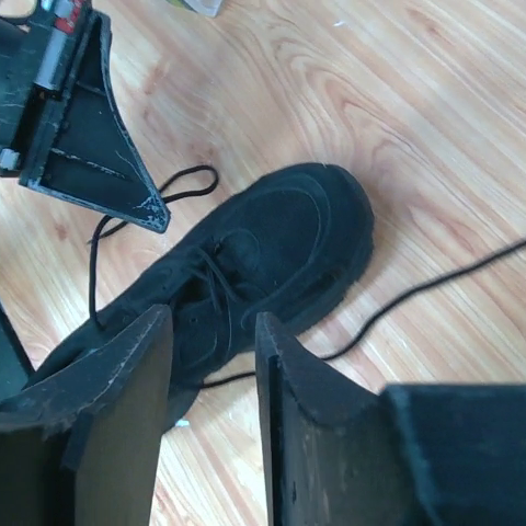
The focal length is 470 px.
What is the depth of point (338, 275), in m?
0.268
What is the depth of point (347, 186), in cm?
26.6
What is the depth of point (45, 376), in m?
0.317
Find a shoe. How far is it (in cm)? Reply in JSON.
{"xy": [272, 256], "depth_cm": 26.9}
